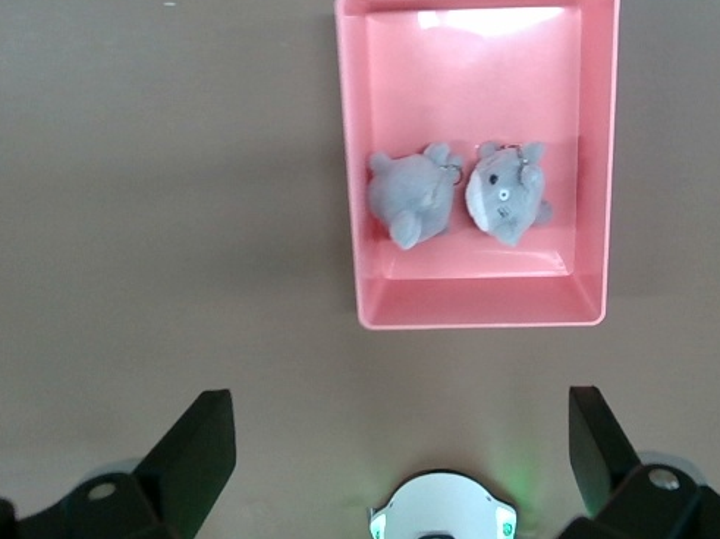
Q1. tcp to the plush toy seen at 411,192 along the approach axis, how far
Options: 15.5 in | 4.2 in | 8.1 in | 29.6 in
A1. 15.5 in

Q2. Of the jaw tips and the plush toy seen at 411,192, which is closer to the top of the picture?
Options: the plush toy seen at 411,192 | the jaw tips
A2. the plush toy seen at 411,192

